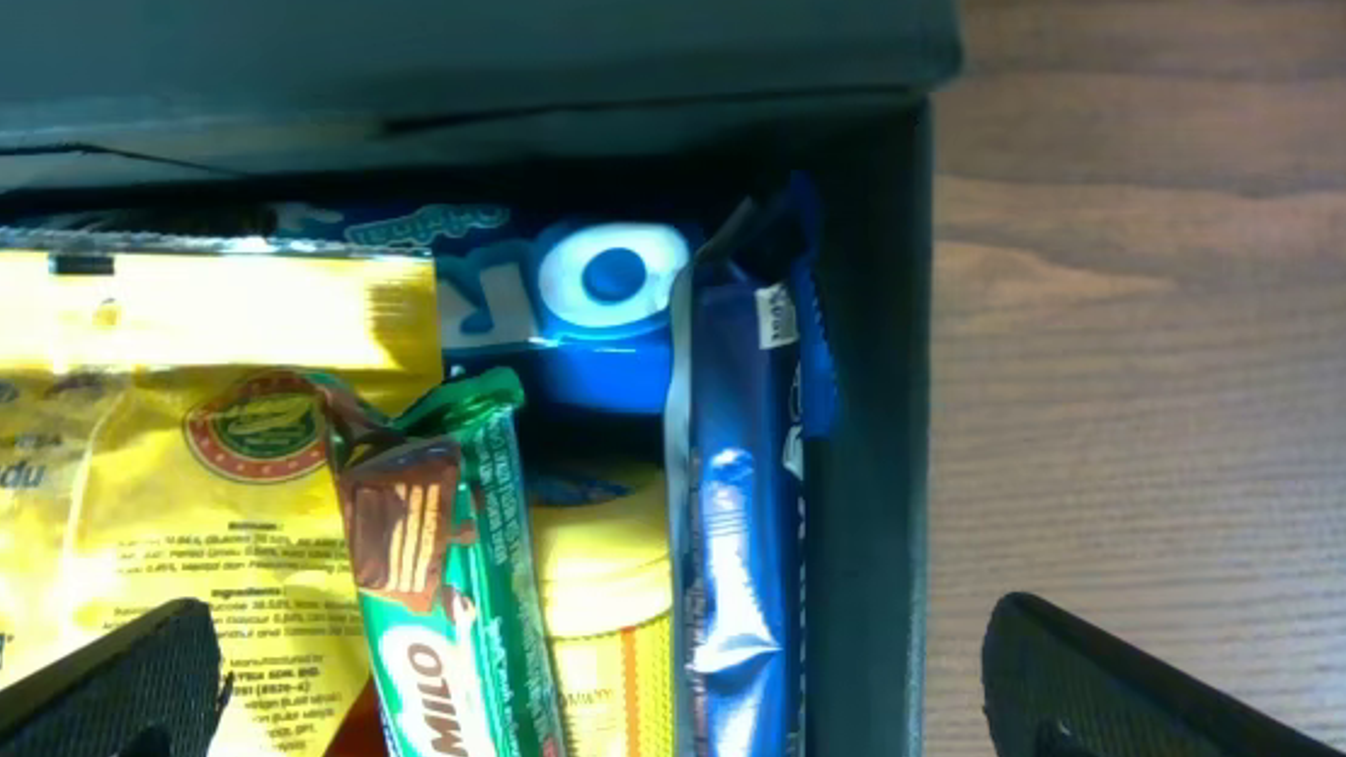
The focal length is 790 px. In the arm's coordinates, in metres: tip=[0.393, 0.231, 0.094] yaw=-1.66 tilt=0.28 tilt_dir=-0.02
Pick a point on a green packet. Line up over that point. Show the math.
Green packet: pixel (432, 498)
Spot straight below the gripper: (595, 517)
Error right in the picture ≈ -0.024 m
Error up in the picture ≈ 0.012 m
Picture right, in the arm's axes = (cos(yaw), sin(yaw)) = (cos(-1.66), sin(-1.66)) = (-0.089, -0.996)
Picture up, in the arm's axes = (-sin(yaw), cos(yaw)) = (0.996, -0.089)
Move = error right * picture right + error up * picture up = -0.024 * (-0.089, -0.996) + 0.012 * (0.996, -0.089) = (0.014, 0.023) m
Target = tip + move = (0.393, 0.231) + (0.014, 0.023) = (0.407, 0.254) m
Length of the move = sqrt(0.014^2 + 0.023^2) = 0.027 m
Lined up before moving (within 0.02 m)? 0.027 >= 0.02, so no
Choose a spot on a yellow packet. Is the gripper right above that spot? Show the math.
Yellow packet: pixel (76, 454)
Spot straight below the gripper: (595, 517)
Error right in the picture ≈ -0.088 m
Error up in the picture ≈ 0.014 m
Picture right, in the arm's axes = (cos(yaw), sin(yaw)) = (cos(-1.66), sin(-1.66)) = (-0.089, -0.996)
Picture up, in the arm's axes = (-sin(yaw), cos(yaw)) = (0.996, -0.089)
Move = error right * picture right + error up * picture up = -0.088 * (-0.089, -0.996) + 0.014 * (0.996, -0.089) = (0.022, 0.086) m
Target = tip + move = (0.393, 0.231) + (0.022, 0.086) = (0.415, 0.317) m
Length of the move = sqrt(0.022^2 + 0.086^2) = 0.089 m
Lined up (within 0.02 m)? 0.089 >= 0.02, so no
